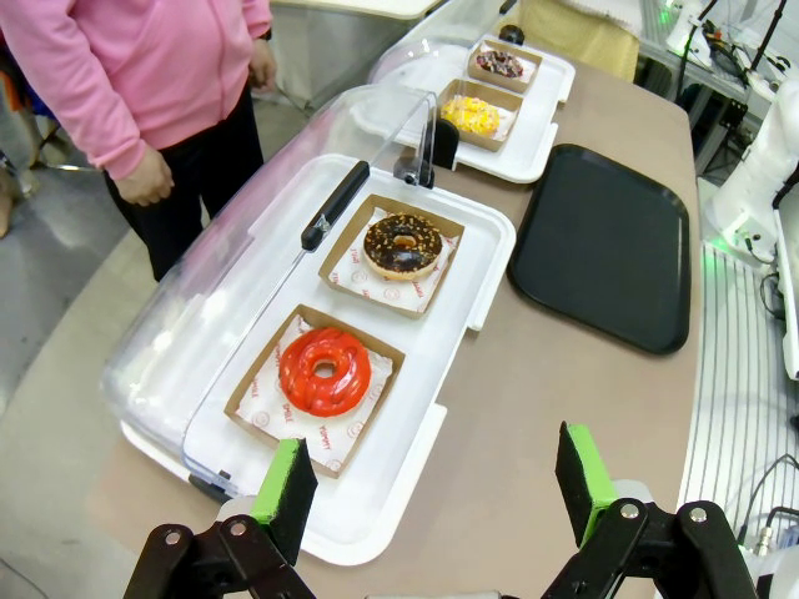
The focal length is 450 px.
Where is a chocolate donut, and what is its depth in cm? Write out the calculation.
Location: (403, 242)
Endpoints: (363, 243), (441, 249)
Apparent span = sqrt((441 - 363)^2 + (249 - 243)^2) = 78 px
Actual span ≈ 9.2 cm
Depth = focal length * actual span / apparent span = 450 * 9.2 / 78 = 53.1 cm
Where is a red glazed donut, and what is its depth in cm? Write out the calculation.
Location: (320, 396)
Endpoints: (280, 371), (370, 371)
Apparent span = 370 - 280 = 90 px
Actual span ≈ 8.8 cm
Depth = focal length * actual span / apparent span = 450 * 8.8 / 90 = 44.0 cm
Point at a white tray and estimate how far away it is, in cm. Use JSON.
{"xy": [519, 161], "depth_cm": 66.4}
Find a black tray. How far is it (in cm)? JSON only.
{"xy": [603, 250], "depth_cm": 59.3}
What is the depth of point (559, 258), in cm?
57.7
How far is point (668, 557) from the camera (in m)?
0.09
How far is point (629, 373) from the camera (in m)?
0.50
